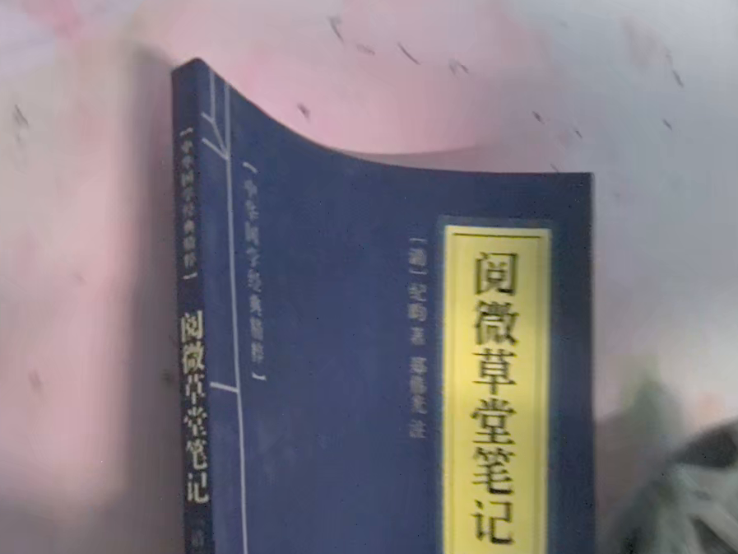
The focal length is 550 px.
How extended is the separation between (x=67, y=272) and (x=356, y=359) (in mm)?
74

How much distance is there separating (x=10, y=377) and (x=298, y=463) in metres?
0.066

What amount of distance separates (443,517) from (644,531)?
11.1cm

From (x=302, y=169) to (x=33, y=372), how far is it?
0.082 metres

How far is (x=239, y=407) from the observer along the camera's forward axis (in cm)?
11.3

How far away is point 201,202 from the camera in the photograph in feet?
0.382

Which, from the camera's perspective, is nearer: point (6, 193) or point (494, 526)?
point (6, 193)

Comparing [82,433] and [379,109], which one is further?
[379,109]

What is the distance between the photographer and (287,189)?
0.143 meters

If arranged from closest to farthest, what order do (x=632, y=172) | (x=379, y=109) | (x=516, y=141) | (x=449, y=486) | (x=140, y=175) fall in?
(x=140, y=175) → (x=449, y=486) → (x=379, y=109) → (x=516, y=141) → (x=632, y=172)

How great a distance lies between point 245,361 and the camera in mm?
117

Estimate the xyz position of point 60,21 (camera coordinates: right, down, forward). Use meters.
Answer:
(-0.071, -0.055, 0.125)

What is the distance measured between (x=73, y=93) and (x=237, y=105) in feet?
0.125

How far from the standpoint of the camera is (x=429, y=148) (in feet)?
0.672

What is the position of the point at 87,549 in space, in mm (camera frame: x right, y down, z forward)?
(-58, 52, 98)

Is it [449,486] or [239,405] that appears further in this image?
[449,486]

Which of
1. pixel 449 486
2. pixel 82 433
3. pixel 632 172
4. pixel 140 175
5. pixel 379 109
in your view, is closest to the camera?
pixel 82 433

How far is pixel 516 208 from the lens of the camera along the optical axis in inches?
6.99

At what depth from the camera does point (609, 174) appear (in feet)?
0.923

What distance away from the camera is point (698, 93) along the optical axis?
362 millimetres

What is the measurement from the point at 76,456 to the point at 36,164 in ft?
0.199

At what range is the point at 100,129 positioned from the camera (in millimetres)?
125

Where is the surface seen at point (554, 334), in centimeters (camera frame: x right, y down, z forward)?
(4.9, 1.7, 17.3)
